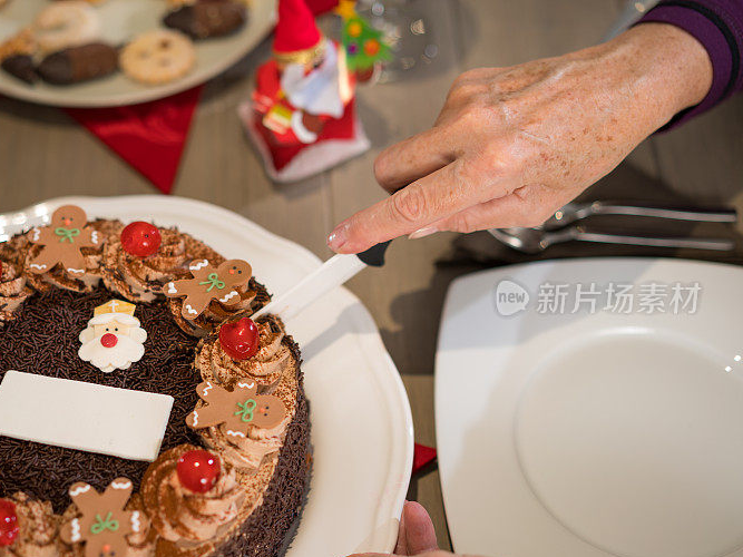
* **the cake knife located at (323,282) range from camera:** 650 millimetres
* **the chocolate cookie located at (79,64) - width:** 27 millimetres
* **direct distance the chocolate cookie located at (79,64)–the cake knife located at (323,282):** 293 millimetres
